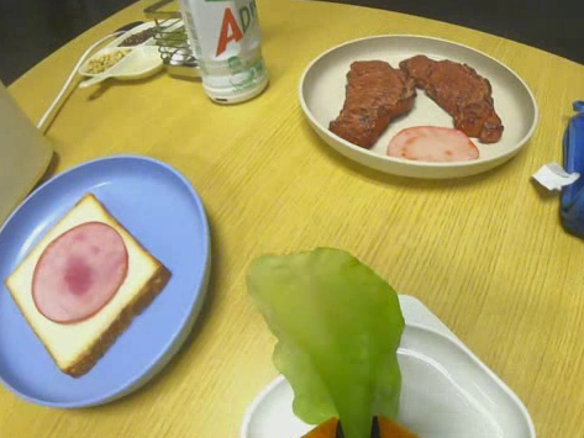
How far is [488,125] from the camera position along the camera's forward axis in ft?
0.877

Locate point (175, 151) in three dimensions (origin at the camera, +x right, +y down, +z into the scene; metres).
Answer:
(-0.103, -0.069, 0.336)

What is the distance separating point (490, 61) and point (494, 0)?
0.223 metres

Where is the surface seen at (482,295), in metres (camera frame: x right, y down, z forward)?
(0.111, 0.051, 0.210)

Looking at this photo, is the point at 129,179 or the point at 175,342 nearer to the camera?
the point at 175,342

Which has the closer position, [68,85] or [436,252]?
[436,252]

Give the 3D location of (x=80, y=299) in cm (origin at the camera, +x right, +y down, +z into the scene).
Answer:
(-14.3, 5.6, 23.2)

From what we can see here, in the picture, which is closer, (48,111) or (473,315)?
(473,315)

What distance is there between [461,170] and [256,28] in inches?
8.89

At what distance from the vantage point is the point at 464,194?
25.5 cm

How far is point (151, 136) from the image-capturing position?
1.171 ft

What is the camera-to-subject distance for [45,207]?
0.291 m

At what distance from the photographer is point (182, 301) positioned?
9.33 inches

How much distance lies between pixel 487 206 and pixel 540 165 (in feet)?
0.236

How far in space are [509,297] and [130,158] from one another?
286 mm

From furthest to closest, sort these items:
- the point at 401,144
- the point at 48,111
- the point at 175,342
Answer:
the point at 48,111, the point at 401,144, the point at 175,342

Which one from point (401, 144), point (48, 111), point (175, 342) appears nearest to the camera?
point (175, 342)

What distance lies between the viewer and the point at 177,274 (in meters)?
0.249

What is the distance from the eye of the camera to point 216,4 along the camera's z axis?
10.70 inches

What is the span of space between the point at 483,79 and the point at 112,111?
14.82 inches

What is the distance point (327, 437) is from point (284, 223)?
173 mm

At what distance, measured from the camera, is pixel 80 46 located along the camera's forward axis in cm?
55.7

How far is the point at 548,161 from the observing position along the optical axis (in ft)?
0.864
